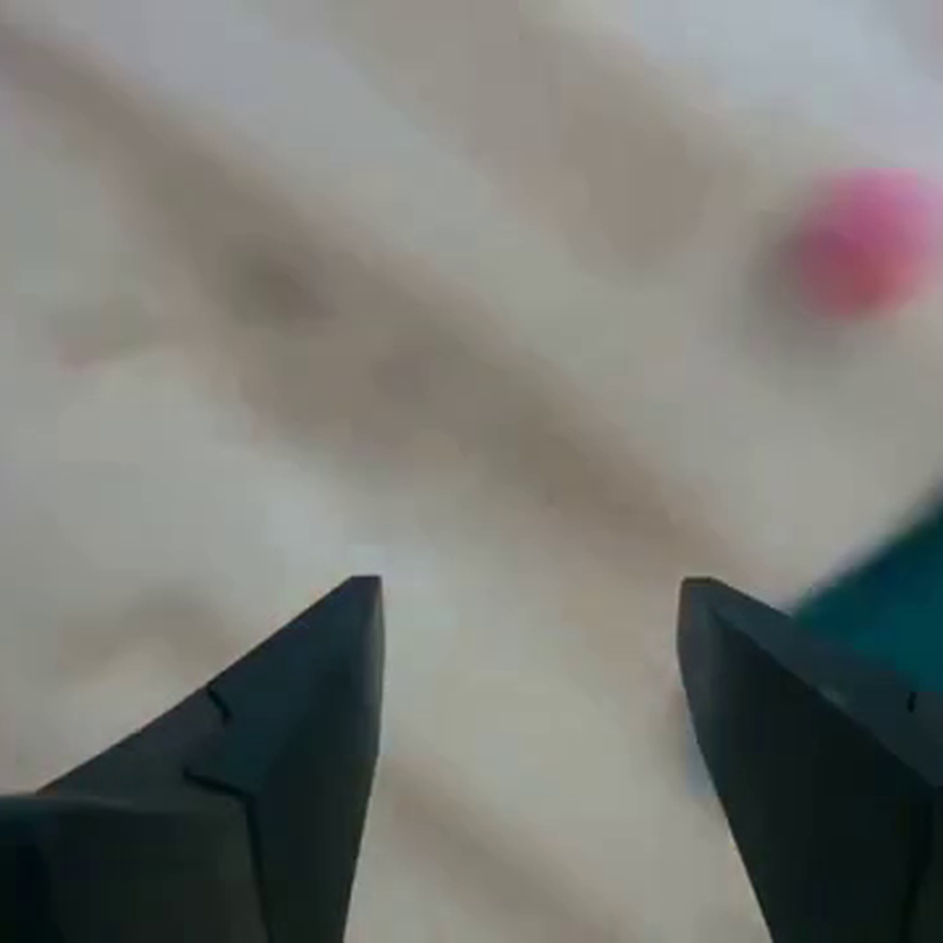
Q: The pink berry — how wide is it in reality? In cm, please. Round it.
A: 4
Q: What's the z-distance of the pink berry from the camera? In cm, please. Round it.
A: 20
